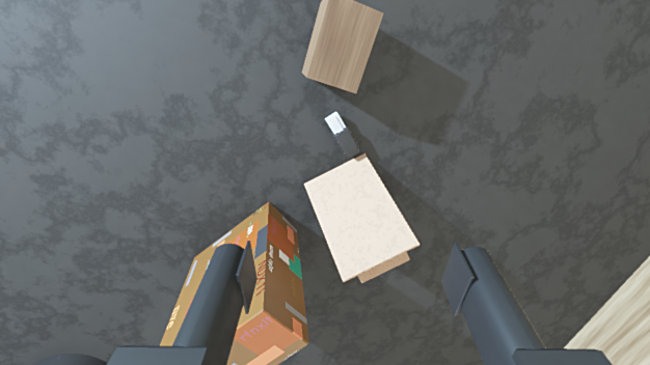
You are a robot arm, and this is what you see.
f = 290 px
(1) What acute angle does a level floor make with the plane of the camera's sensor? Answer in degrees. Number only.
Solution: 26
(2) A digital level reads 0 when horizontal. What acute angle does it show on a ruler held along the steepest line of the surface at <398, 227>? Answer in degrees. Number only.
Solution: 61
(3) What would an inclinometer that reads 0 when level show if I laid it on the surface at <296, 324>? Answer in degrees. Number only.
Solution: 90
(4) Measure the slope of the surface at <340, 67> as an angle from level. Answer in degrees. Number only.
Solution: 0
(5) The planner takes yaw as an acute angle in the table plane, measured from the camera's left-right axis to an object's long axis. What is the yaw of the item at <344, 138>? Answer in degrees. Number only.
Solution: 59
